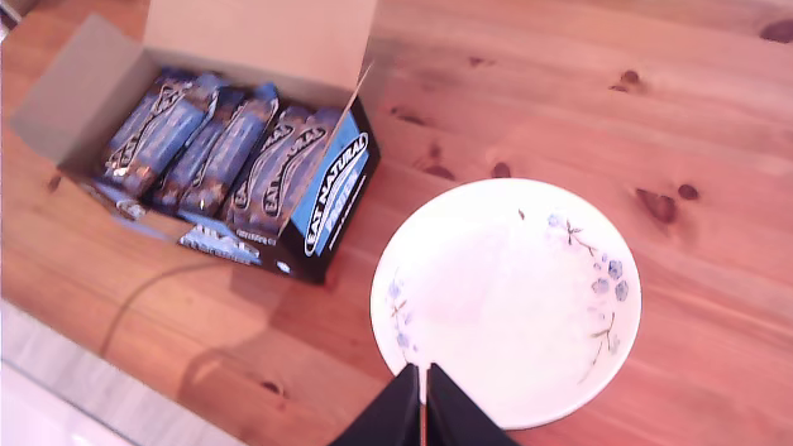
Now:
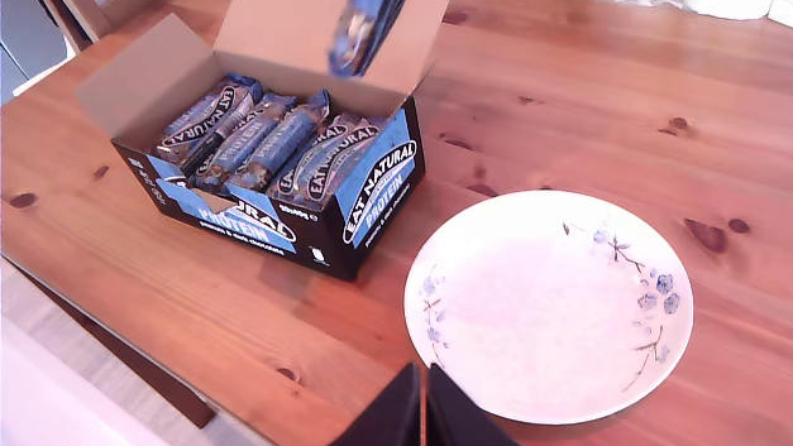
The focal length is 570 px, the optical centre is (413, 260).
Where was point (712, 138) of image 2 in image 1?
[664, 93]
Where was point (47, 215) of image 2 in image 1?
[8, 235]
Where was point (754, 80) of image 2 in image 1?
[707, 18]
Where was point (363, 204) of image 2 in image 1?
[320, 212]
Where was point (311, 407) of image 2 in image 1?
[298, 418]
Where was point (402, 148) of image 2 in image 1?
[353, 145]
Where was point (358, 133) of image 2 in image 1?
[306, 136]
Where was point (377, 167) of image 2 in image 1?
[329, 173]
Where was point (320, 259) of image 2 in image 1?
[286, 271]
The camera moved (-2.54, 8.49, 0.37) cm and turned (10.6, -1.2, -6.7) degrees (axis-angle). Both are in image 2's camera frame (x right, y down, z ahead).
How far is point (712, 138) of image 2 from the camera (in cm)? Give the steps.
Same point in image 1: (664, 93)
Lens distortion: small
With the camera's turn undone = (664, 93) rotated by (-10.6, 1.2, 6.7) degrees = (682, 232)
Parallax in y = 232 − 138 = 94 px
Pixels from centre = 232 − 260 = -28 px
Depth = (focal length × move down − pixels from centre × move ahead) ÷ parallax = (570 × 8.49 − (-28) × 0.37) ÷ 94 = (4839.3 − (-10.36)) ÷ 94 = 4849.66 ÷ 94 = 51.6 cm
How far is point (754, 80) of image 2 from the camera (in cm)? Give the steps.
Same point in image 1: (707, 18)
Lens distortion: small
With the camera's turn undone = (707, 18) rotated by (-10.6, 1.2, 6.7) degrees = (725, 167)
Parallax in y = 167 − 80 = 87 px
Pixels from centre = 167 − 260 = -93 px
Depth = (focal length × move down − pixels from centre × move ahead) ÷ parallax = (570 × 8.49 − (-93) × 0.37) ÷ 87 = (4839.3 − (-34.41)) ÷ 87 = 4873.71 ÷ 87 = 56.0 cm
